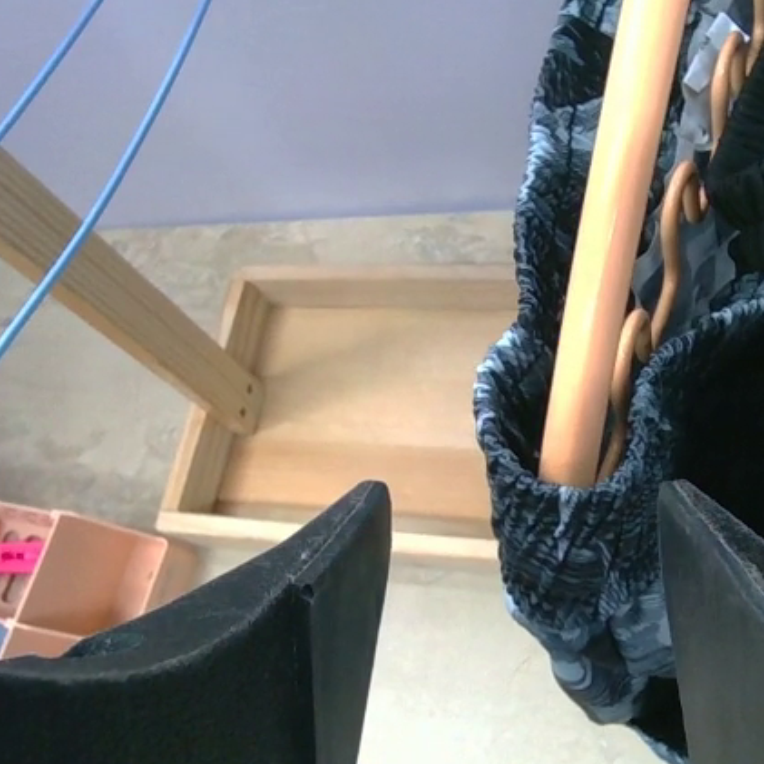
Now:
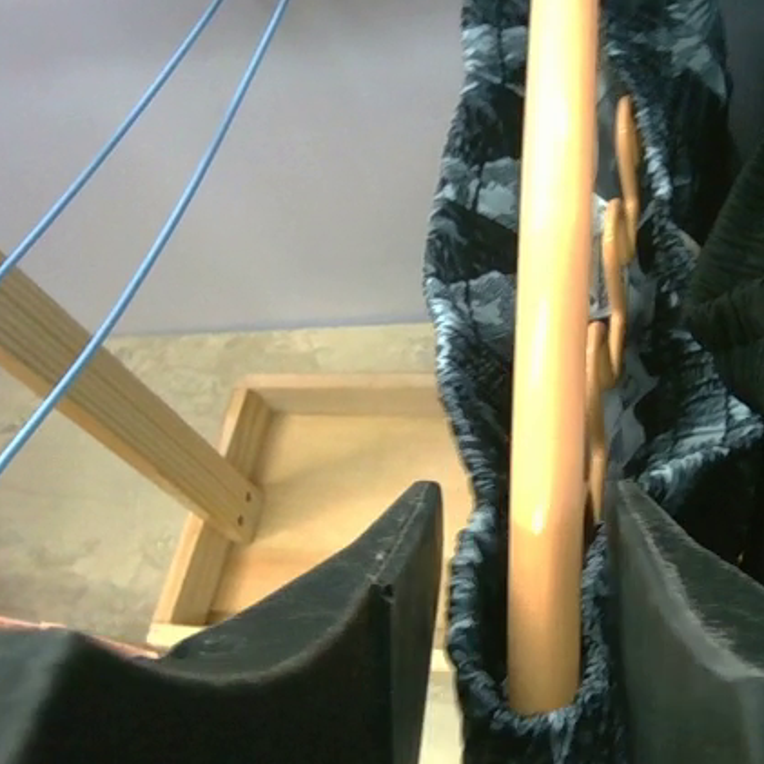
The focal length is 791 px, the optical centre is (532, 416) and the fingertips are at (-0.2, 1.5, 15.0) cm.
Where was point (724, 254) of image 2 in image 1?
[749, 132]
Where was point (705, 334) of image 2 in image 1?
[732, 210]
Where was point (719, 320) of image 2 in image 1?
[748, 192]
